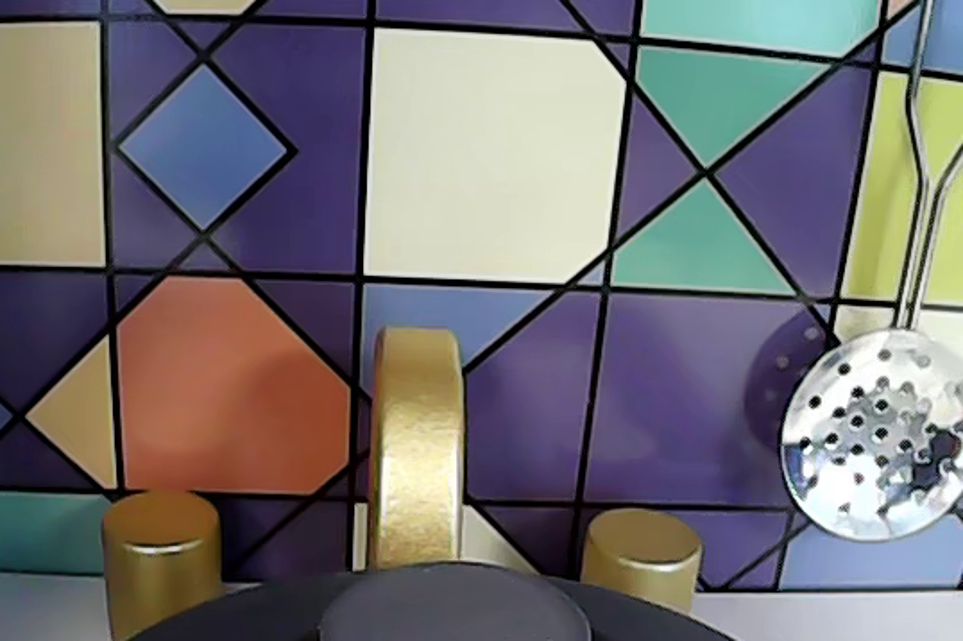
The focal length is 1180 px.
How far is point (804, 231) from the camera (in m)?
0.27
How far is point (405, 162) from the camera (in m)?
0.26
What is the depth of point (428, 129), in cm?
26.0
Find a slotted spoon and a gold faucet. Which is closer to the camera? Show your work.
Slotted spoon: pixel (876, 432), depth ≈ 27.7 cm
Gold faucet: pixel (416, 450), depth ≈ 20.4 cm
Depths: 20.4 < 27.7
Closer to the camera: gold faucet
